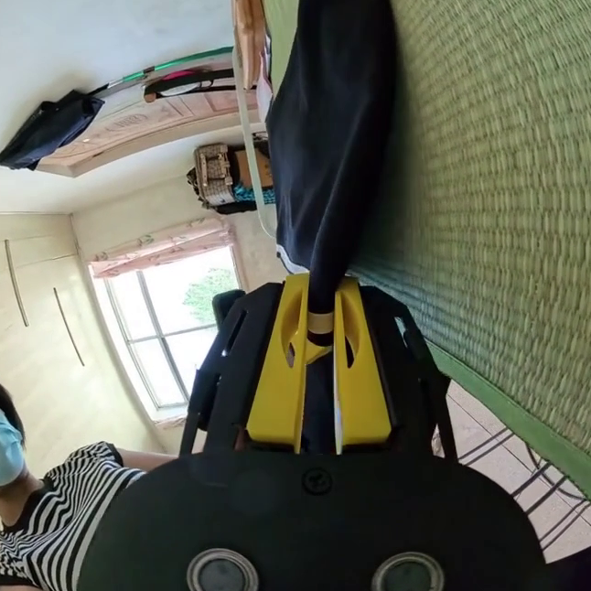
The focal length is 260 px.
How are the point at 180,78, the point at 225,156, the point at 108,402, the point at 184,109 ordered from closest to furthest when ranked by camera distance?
1. the point at 180,78
2. the point at 184,109
3. the point at 225,156
4. the point at 108,402

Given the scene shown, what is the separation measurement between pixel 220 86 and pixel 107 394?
4.82 metres

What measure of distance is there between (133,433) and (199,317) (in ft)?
8.96

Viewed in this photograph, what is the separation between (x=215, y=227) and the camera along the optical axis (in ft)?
12.00

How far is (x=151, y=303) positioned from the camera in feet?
13.54

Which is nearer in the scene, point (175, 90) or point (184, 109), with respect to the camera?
point (175, 90)

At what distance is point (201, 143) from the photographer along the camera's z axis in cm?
249.0

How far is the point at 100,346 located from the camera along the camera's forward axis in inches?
148.38

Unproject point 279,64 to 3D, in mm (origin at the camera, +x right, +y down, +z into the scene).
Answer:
(-61, -636, 536)

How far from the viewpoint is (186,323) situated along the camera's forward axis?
170.38 inches

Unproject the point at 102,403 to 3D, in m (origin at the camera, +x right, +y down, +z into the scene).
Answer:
(-3.320, 1.851, 3.484)

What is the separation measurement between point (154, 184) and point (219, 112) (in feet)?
6.32

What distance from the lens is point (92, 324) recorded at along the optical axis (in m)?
3.65

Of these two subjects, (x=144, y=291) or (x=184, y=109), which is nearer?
(x=184, y=109)

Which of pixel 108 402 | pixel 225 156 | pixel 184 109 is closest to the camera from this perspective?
pixel 184 109

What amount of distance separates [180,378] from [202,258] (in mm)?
2458

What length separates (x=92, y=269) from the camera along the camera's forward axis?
3.61 meters

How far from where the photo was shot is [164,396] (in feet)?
15.82

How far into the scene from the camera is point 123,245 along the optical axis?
3.58m

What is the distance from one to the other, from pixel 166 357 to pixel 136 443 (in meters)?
1.88

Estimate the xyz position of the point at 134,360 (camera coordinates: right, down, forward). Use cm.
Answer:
(-316.8, 128.7, 442.4)

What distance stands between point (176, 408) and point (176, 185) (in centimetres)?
426.9

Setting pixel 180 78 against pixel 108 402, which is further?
pixel 108 402
